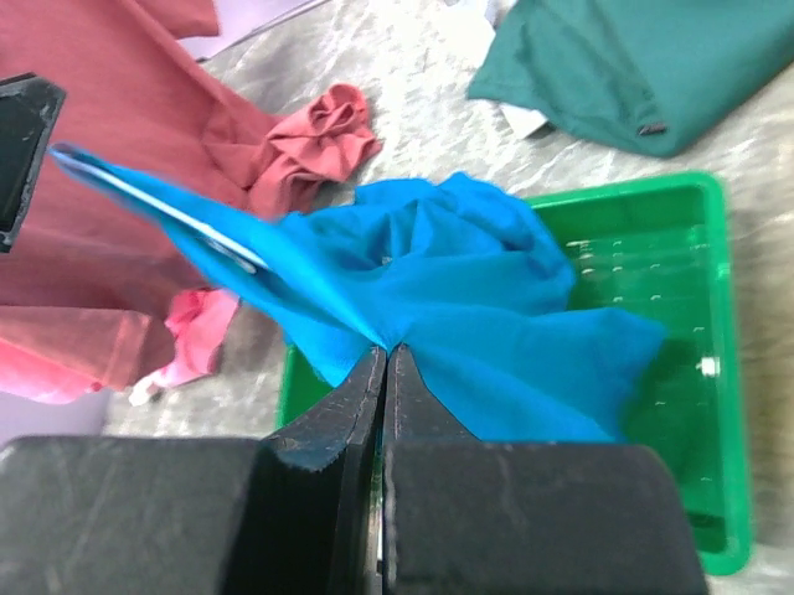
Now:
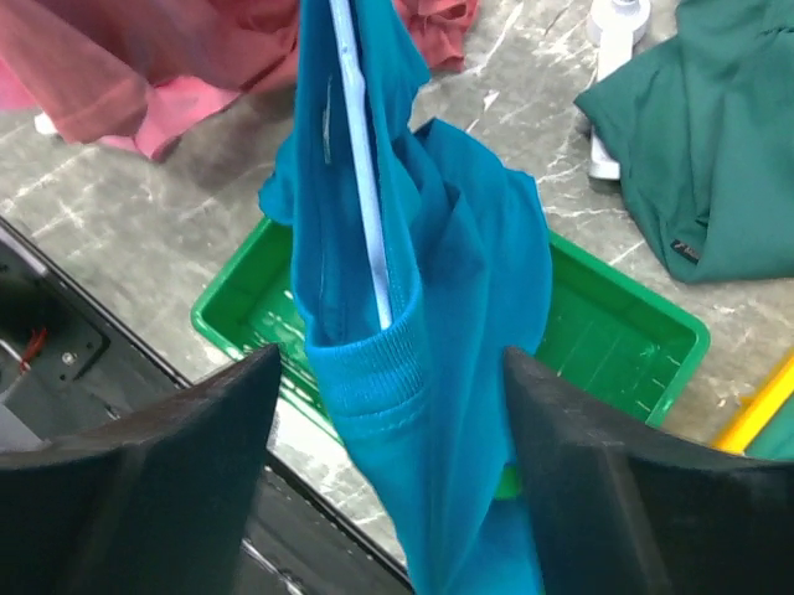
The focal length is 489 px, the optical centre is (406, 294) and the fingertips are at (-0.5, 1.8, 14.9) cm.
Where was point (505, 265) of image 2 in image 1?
[478, 248]
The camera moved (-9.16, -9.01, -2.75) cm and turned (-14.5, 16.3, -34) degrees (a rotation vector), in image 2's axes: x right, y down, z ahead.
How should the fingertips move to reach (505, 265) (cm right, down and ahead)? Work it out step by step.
Match in image 1: (478, 248)
Lens distortion: small
Corrected for the turn = (478, 248) rotated by (14.5, -16.3, 34) degrees = (397, 135)
Disparity in y = 135 - 265 = -130 px
Pixels from centre = 135 - 294 = -159 px
Depth = (focal length * move down - pixels from centre * move ahead) / disparity = (489 * (-9.01) - (-159) * (-2.75)) / (-130) = (-4405.89 - 437.25) / (-130) = -4843.14 / (-130) = 37.3 cm
Right of the camera = (x - centre x) * depth / focal length = (505 - 406) * 37.3 / 489 = 7.6 cm
Down from the camera = (y - centre y) * depth / focal length = (265 - 294) * 37.3 / 489 = -2.2 cm
From the fingertips = (right, down, depth) - fingertips = (7.6, -2.2, 37.3) - (-0.5, 1.8, 14.9) = (8.1, -4.0, 22.4) cm
Between the fingers? no
